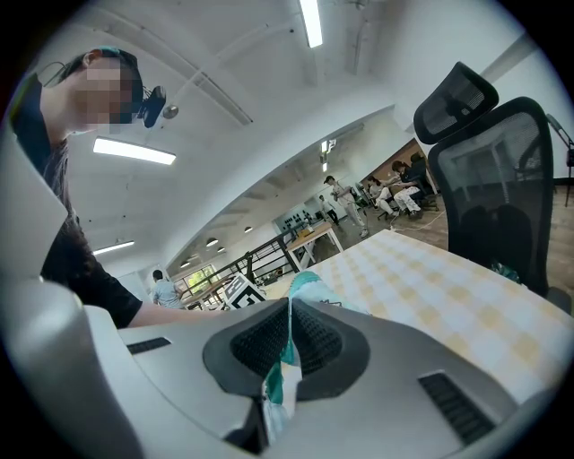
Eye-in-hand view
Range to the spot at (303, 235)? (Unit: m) 2.68 metres
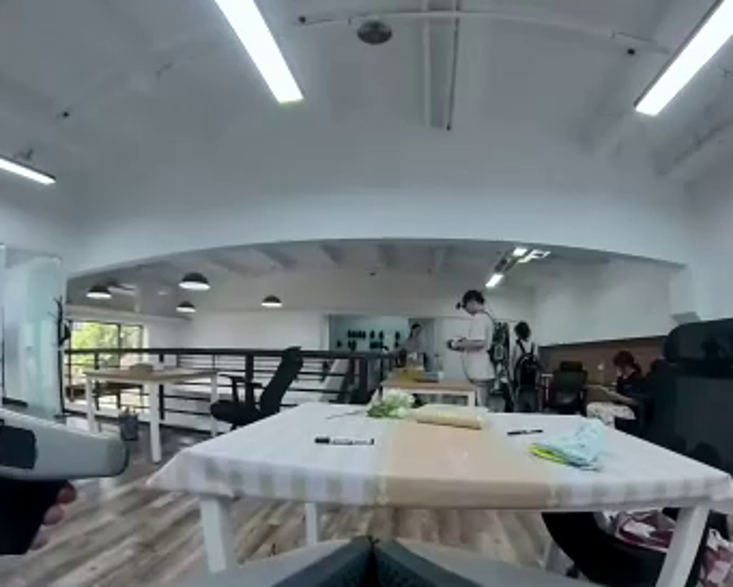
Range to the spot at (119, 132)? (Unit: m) 3.51 metres
